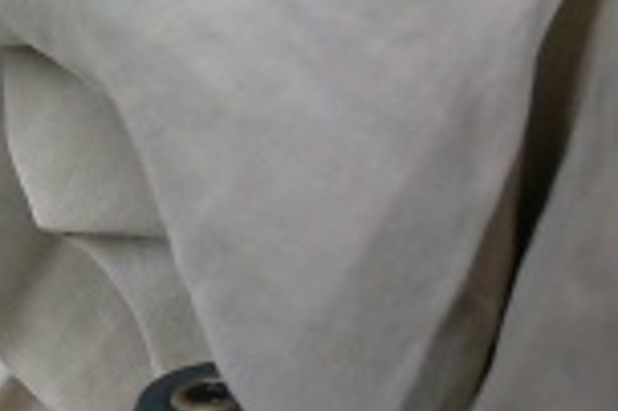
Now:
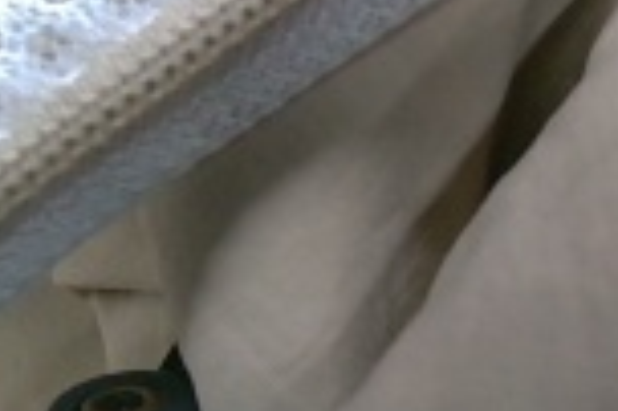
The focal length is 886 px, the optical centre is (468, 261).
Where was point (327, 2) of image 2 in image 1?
out of view
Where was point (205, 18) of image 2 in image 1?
out of view
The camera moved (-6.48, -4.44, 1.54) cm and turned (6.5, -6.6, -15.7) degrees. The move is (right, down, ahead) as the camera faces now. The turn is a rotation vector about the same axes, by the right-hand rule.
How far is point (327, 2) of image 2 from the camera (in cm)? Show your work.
In image 1: out of view, so can't triangulate
Depth: about 6.6 cm
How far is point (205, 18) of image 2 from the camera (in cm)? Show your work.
In image 1: out of view, so can't triangulate
Depth: about 6.3 cm
